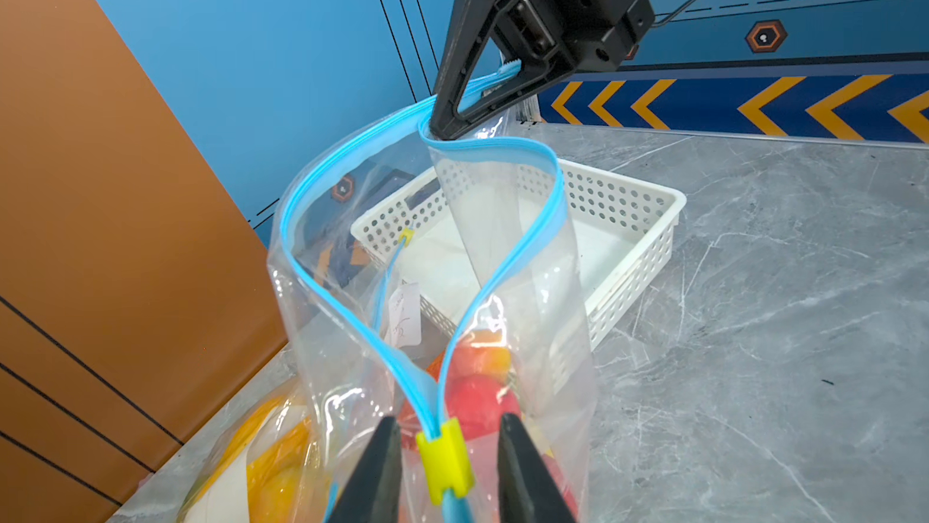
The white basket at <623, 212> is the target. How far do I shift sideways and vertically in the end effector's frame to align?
Move 0.206 m to the right and 0.130 m down.
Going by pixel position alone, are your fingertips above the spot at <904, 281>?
No.
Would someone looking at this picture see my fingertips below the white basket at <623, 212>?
Yes.
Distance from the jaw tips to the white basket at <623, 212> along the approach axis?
Roughly 0.363 m ahead of the tips.
